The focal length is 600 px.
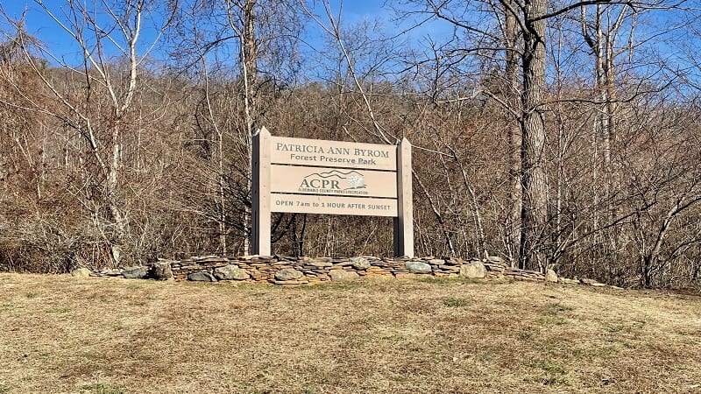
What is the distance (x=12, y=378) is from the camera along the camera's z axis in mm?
4512

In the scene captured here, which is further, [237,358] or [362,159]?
[362,159]

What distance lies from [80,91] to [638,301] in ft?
39.6

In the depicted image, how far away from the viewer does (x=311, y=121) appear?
13.6m

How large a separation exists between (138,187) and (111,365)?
6.88 m

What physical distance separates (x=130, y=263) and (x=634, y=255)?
8.41 metres

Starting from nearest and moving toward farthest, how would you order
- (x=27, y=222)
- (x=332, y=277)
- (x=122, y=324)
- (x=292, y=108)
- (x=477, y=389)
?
(x=477, y=389) → (x=122, y=324) → (x=332, y=277) → (x=27, y=222) → (x=292, y=108)

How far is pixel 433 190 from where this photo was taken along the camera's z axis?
10.7 m

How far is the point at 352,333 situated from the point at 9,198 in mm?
7821

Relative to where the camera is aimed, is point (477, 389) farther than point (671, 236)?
No

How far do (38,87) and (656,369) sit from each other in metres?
13.3

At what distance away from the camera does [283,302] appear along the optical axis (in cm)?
696

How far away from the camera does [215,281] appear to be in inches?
316

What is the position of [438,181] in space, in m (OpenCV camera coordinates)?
(1.55, -0.27, 10.55)

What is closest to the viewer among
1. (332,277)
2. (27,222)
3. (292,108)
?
(332,277)

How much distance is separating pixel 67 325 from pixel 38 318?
0.47 meters

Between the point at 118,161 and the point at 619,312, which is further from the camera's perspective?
the point at 118,161

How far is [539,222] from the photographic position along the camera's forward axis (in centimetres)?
920

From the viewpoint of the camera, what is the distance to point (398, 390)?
4.31 meters

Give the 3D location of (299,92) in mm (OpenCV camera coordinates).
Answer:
(-1266, -2587, 14773)

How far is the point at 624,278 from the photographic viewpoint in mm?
9430

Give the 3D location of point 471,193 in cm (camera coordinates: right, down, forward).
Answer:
(190, -5, 935)

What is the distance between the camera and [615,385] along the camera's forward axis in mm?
4391
